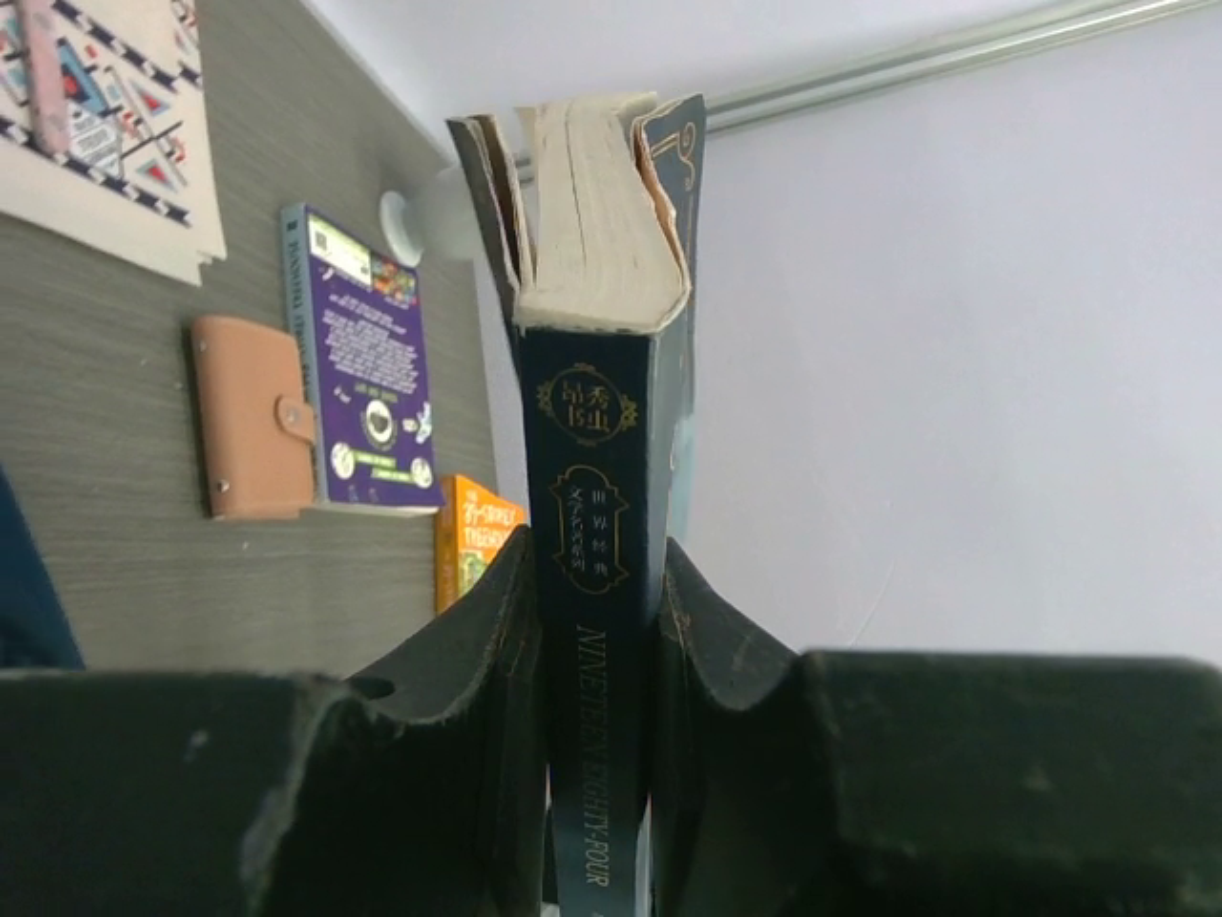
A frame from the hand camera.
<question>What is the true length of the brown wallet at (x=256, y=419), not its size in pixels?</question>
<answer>close to 0.108 metres</answer>
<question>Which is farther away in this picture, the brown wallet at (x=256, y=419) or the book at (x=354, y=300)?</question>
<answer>The book sits farther back.</answer>
